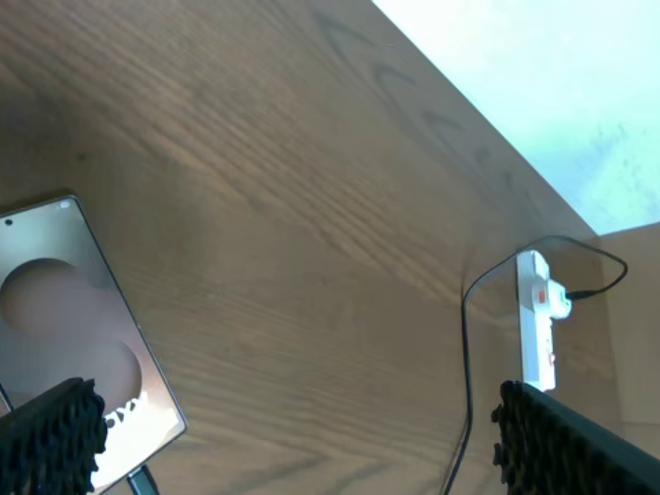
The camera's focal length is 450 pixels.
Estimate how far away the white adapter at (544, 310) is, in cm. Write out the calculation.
Physical size ≈ 19.5 cm
Opposite edges: (541, 258), (550, 388)
Size in pixels = √((550 - 541)² + (388 - 258)²) = 130 px
Depth = focal length · physical size / size in pixels = 450 · 19.5 / 130 = 67.5 cm
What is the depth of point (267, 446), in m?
0.334
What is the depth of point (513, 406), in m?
0.102
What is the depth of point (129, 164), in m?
0.305
